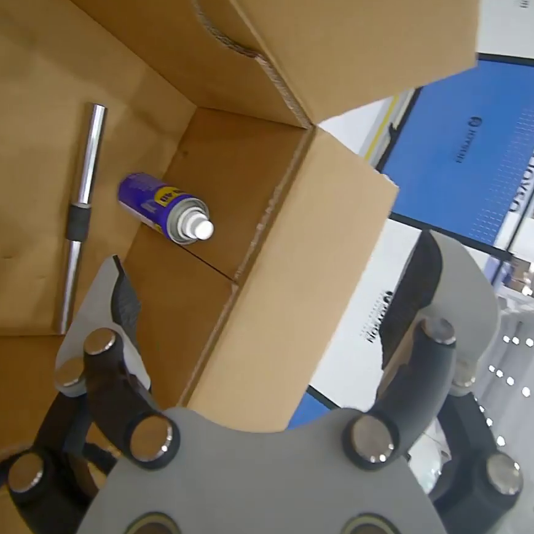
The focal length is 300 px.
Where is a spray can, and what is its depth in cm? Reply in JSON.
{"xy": [163, 206], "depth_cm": 25.8}
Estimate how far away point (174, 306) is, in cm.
28.7
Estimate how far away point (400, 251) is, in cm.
222.5
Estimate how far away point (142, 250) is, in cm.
32.3
